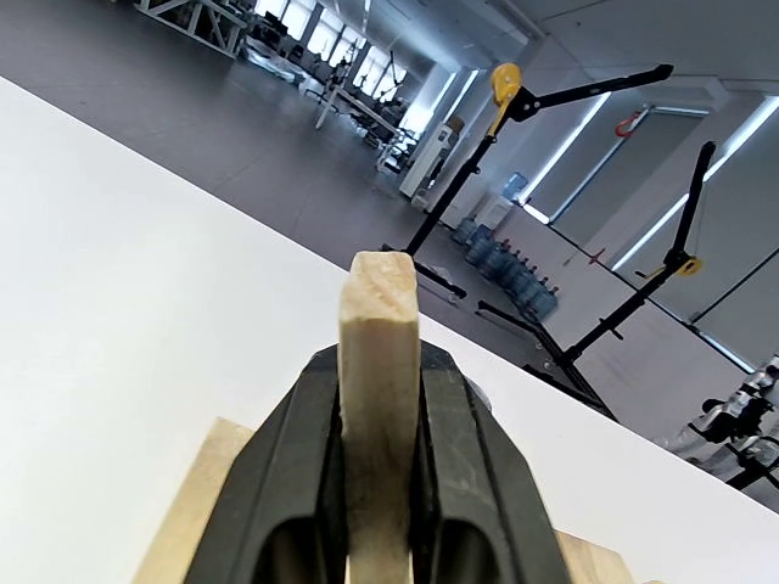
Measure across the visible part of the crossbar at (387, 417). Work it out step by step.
True span: about 1.3 cm
Edges: (341, 417), (416, 417)
Span in pixels = 416 - 341 = 75 px
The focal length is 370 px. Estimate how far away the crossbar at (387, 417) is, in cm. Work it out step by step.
Depth = focal length * true span / span in pixels = 370 * 1.3 / 75 = 6.4 cm
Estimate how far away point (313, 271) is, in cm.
40.9
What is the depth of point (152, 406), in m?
0.193
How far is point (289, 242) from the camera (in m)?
0.428
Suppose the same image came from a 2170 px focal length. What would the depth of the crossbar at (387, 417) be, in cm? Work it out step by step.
Depth = focal length * true span / span in pixels = 2170 * 1.3 / 75 = 37.6 cm
